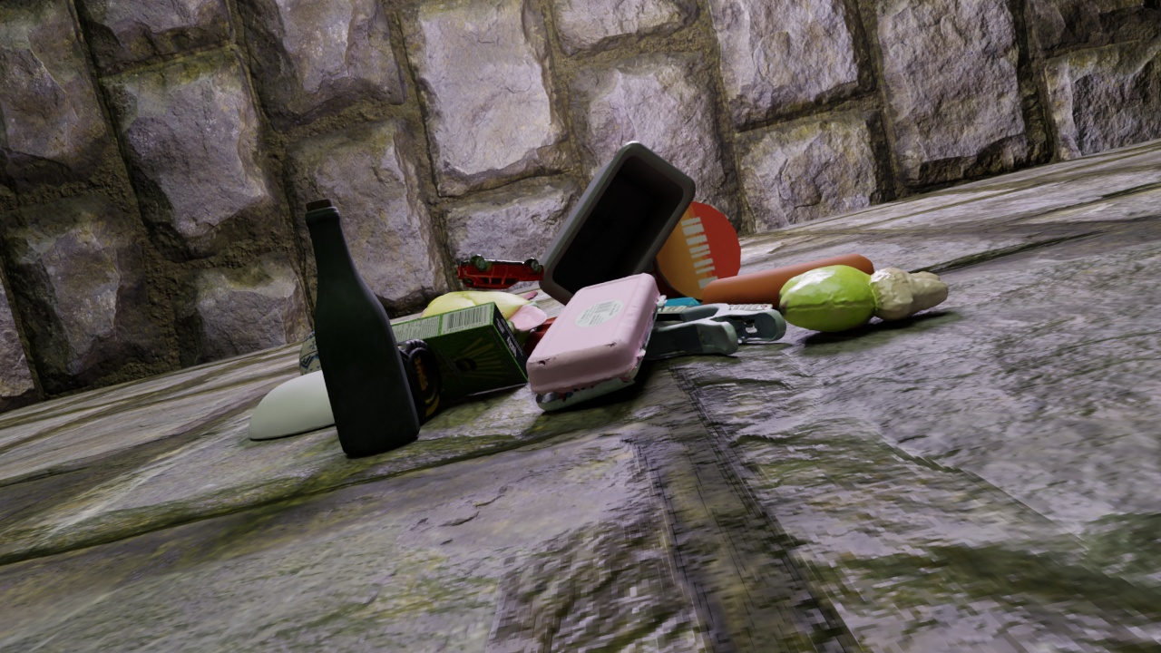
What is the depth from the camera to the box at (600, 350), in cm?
63.1
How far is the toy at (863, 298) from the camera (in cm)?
59.9
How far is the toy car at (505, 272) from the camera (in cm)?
87.4
